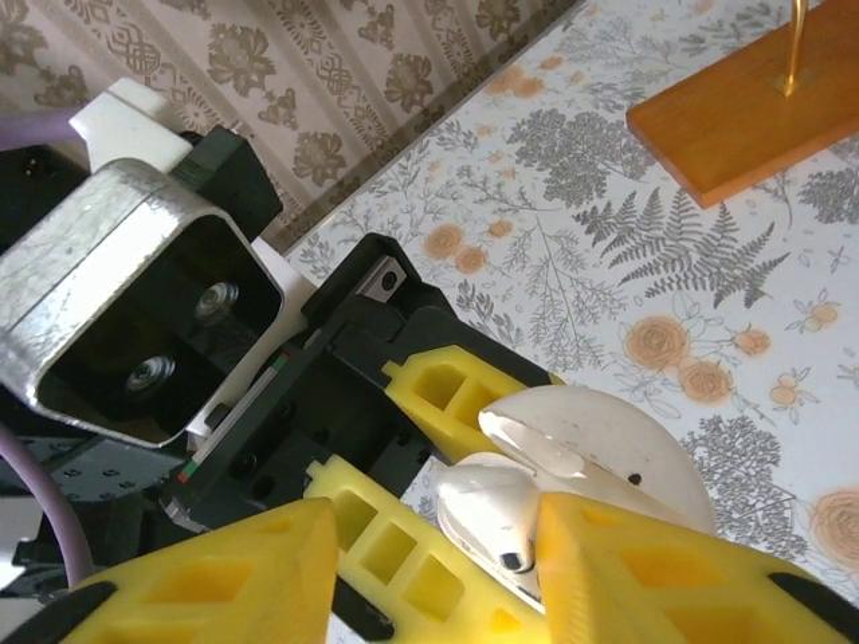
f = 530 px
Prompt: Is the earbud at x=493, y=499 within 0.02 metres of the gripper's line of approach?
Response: Yes.

